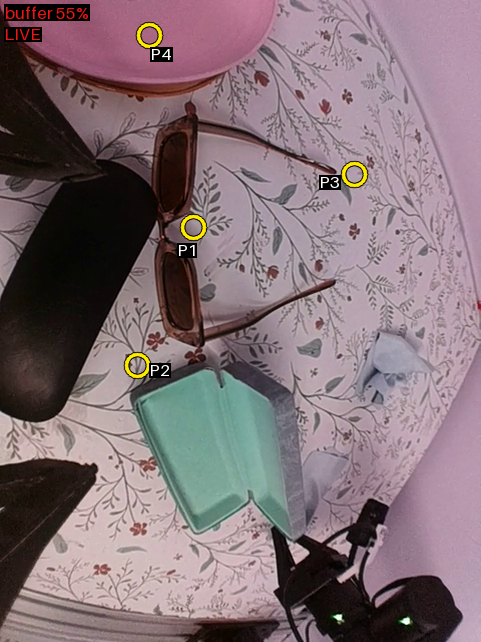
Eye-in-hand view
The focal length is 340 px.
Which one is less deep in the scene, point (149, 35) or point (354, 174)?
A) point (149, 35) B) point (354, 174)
A
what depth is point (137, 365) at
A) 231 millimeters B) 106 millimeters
A
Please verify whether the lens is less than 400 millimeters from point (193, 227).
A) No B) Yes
B
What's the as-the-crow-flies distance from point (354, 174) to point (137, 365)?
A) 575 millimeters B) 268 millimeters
B
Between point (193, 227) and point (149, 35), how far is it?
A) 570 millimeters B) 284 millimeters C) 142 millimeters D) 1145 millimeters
C
